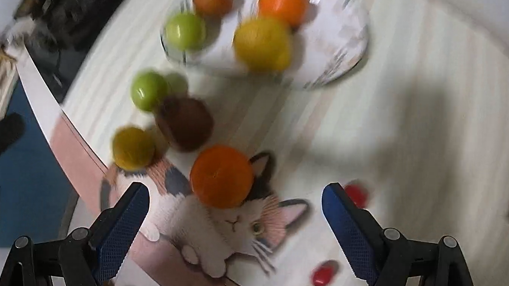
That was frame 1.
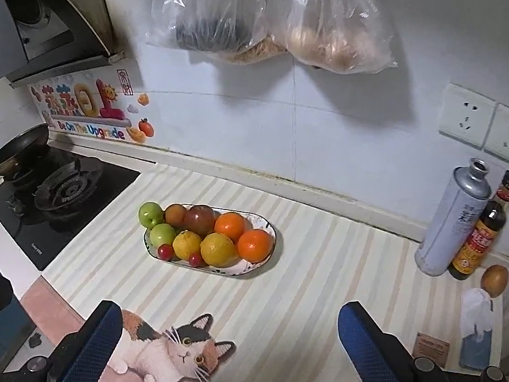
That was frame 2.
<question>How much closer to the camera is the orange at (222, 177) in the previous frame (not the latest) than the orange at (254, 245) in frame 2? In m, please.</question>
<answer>0.282</answer>
